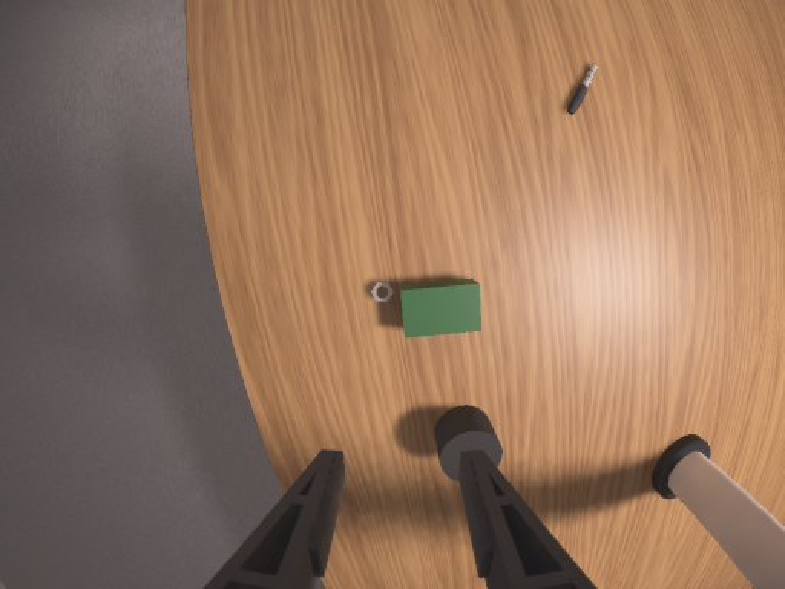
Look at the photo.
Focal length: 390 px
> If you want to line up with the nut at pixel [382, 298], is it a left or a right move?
Left!
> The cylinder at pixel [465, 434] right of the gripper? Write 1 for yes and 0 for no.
1
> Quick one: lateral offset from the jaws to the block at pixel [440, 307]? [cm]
From here, 3.0 cm to the right.
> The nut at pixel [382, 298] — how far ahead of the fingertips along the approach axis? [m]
About 0.215 m, forward only.
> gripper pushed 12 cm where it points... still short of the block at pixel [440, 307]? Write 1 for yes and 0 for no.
1
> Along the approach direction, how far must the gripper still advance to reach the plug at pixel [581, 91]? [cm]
Roughly 21.9 cm.
